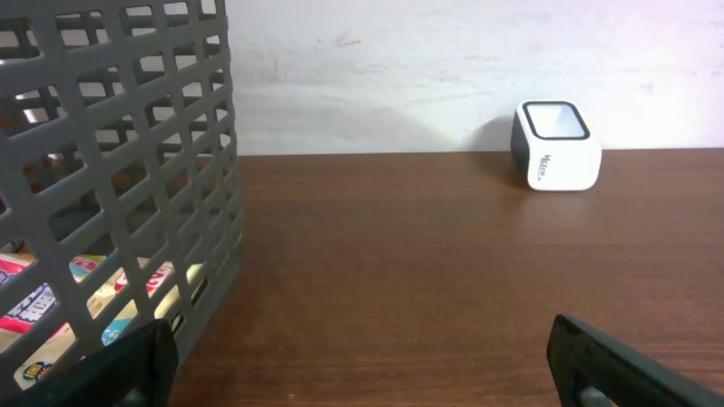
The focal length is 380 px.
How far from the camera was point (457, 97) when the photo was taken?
0.588 metres

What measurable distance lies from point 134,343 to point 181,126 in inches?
7.11

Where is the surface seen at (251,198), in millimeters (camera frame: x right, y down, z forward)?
(-146, -6, 506)

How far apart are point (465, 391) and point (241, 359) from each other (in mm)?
166

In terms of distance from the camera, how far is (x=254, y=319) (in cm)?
32.4

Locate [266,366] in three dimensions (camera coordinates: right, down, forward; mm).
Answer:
(-71, 121, 283)

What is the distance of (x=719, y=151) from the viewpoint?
590mm

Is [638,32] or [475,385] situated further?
[638,32]

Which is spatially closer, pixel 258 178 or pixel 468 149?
pixel 258 178

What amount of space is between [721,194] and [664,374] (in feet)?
1.908

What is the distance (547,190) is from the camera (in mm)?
500

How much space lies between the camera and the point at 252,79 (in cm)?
58.8

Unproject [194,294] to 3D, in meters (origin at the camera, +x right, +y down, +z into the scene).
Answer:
(-0.126, 0.069, 0.286)

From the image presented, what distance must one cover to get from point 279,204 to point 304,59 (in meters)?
0.232

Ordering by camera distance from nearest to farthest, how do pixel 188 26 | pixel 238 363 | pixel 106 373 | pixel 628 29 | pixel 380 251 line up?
pixel 106 373 → pixel 188 26 → pixel 238 363 → pixel 380 251 → pixel 628 29

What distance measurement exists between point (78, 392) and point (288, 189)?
468 mm

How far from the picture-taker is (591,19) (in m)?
0.522

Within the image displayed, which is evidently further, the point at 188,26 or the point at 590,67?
the point at 590,67

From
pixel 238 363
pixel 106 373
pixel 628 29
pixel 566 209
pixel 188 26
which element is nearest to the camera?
pixel 106 373

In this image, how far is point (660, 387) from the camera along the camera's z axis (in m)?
0.061

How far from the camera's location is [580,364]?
0.082 metres

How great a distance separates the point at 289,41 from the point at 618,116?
52.1 cm

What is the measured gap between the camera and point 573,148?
471 mm
